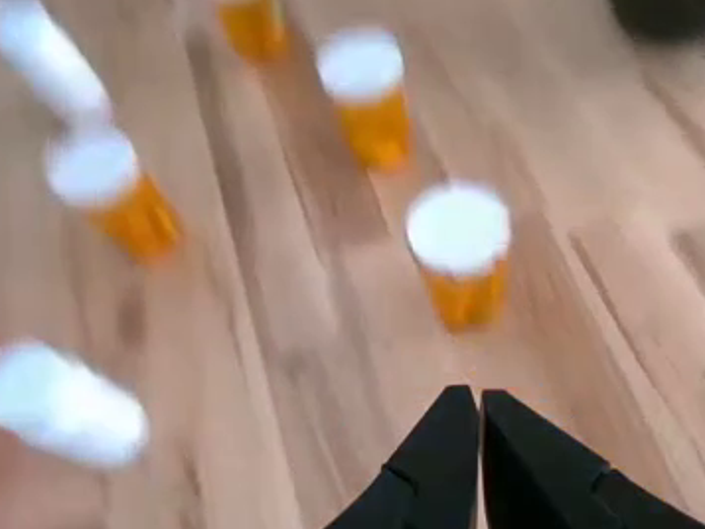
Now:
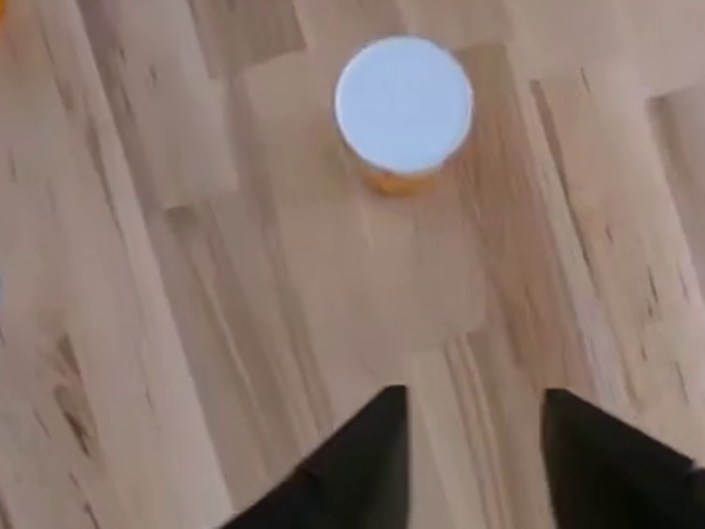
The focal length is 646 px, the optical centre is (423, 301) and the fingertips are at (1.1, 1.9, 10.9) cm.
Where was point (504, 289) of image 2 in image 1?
[571, 395]
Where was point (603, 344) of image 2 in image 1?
[674, 437]
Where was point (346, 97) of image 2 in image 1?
[417, 229]
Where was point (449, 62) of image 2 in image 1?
[488, 199]
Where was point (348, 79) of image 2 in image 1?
[416, 220]
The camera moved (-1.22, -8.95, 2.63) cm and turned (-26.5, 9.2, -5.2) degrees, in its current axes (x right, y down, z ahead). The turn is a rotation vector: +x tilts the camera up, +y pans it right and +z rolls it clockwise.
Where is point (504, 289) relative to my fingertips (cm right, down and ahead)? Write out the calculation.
Same point in image 1: (571, 395)
Lens distortion: small
Without the rotation = (571, 395) rotated by (26.5, -9.2, 5.2) degrees = (471, 98)
Shift in y = 98 - 289 = -191 px
Pixels from centre = 98 - 301 = -203 px
Depth = (focal length * move down - pixels from centre * move ahead) / shift = (646 * (-8.95) - (-203) * 2.63) / (-191) = (-5781.7 - (-533.89)) / (-191) = -5247.81 / (-191) = 27.5 cm
Right of the camera = (x - centre x) * depth / focal length = (504 - 423) * 27.5 / 646 = 3.4 cm
Down from the camera = (y - centre y) * depth / focal length = (289 - 301) * 27.5 / 646 = -0.5 cm
Offset = (right, down, depth) - fingertips = (3.4, -0.5, 27.5) - (1.1, 1.9, 10.9) = (2.3, -2.4, 16.6) cm
Between the fingers? no
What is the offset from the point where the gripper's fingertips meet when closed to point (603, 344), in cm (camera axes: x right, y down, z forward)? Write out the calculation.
Same point in image 1: (674, 437)
Lens distortion: small
Without the rotation = (674, 437) rotated by (26.5, -9.2, 5.2) degrees = (561, 150)
Shift in y = 150 - 344 = -194 px
Pixels from centre = 150 - 301 = -151 px
Depth = (focal length * move down - pixels from centre * move ahead) / shift = (646 * (-8.95) - (-151) * 2.63) / (-194) = (-5781.7 - (-397.13)) / (-194) = -5384.57 / (-194) = 27.8 cm
Right of the camera = (x - centre x) * depth / focal length = (603 - 423) * 27.8 / 646 = 7.7 cm
Down from the camera = (y - centre y) * depth / focal length = (344 - 301) * 27.8 / 646 = 1.9 cm
Offset = (right, down, depth) - fingertips = (7.7, 1.9, 27.8) - (1.1, 1.9, 10.9) = (6.6, 0.0, 16.9) cm
Between the fingers? no
